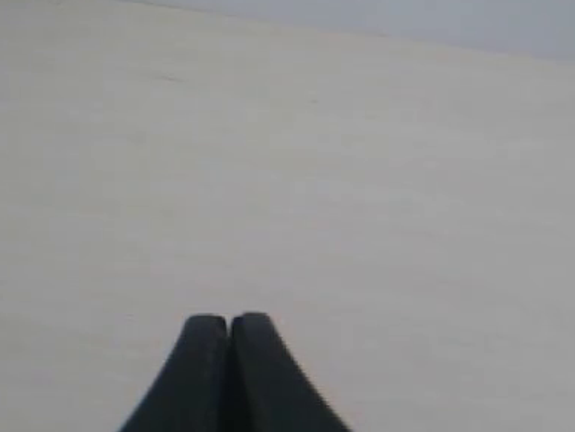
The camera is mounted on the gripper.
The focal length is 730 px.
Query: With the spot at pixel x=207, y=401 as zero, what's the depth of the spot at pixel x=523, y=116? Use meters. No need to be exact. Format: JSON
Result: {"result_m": 0.52}
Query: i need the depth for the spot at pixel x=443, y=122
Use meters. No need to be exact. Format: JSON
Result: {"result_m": 0.58}
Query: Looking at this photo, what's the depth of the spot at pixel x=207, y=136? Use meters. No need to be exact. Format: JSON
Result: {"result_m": 0.50}
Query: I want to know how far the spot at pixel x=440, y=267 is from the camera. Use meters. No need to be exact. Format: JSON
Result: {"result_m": 0.43}
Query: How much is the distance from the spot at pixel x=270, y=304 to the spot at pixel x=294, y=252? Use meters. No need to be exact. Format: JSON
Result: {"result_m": 0.05}
